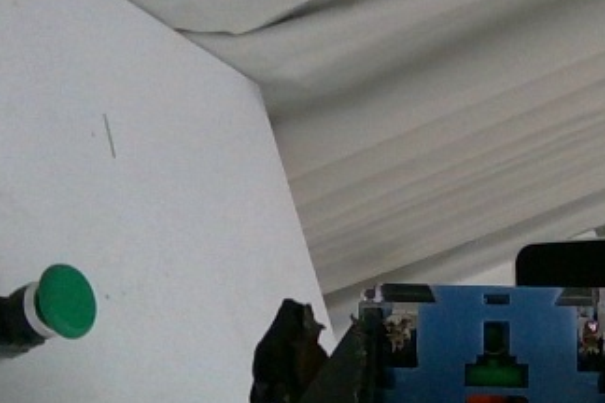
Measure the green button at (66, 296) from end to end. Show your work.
Physical size ≈ 3.5 cm
Endpoints: (66, 265), (66, 336)
Size in the image = 336 - 265 = 71 px
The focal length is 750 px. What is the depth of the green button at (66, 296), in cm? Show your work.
Depth = focal length · physical size / size in the image = 750 · 3.5 / 71 = 37.0 cm
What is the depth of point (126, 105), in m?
0.64
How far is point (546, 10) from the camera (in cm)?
89.2
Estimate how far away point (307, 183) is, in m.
1.06
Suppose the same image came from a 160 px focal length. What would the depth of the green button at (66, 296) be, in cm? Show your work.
Depth = focal length · physical size / size in the image = 160 · 3.5 / 71 = 7.9 cm
